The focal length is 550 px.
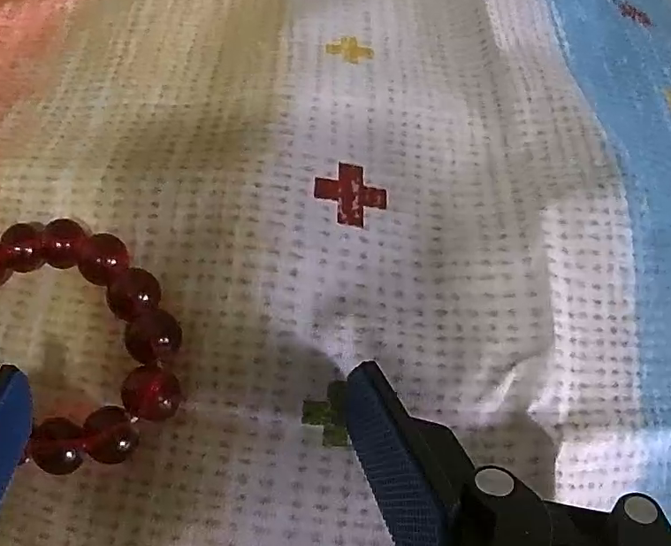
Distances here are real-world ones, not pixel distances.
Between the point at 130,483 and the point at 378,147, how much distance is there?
110 mm

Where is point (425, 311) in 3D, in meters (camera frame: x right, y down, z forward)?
(0.022, 0.009, 0.131)

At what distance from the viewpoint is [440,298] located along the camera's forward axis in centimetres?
13.3

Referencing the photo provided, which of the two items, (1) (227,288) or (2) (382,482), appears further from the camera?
(1) (227,288)

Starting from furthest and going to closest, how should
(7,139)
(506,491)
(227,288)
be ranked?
(7,139) > (227,288) > (506,491)

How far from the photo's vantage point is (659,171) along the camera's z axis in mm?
160

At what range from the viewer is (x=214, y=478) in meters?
0.11

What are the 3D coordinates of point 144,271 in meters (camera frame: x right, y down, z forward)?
(-0.046, 0.000, 0.125)

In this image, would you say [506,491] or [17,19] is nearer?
[506,491]

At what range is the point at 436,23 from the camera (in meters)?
0.18

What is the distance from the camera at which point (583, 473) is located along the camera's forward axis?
0.383 ft

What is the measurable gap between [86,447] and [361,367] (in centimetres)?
6.3

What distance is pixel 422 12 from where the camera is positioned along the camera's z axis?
0.19 metres

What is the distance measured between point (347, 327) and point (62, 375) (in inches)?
2.76

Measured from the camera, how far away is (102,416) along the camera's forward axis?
109 millimetres

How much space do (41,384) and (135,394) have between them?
28 mm

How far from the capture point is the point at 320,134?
0.507ft
